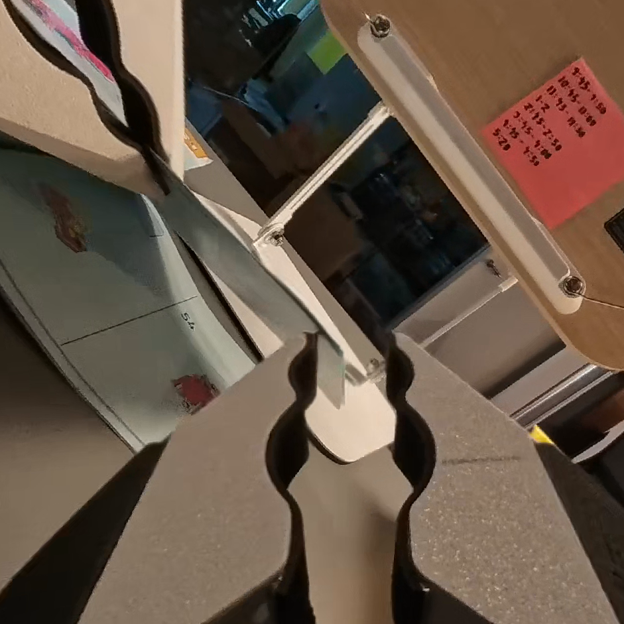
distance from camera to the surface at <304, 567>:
8 inches
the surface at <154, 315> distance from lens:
10 inches
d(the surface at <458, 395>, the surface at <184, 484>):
2 inches
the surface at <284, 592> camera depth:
3 inches
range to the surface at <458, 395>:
4 inches
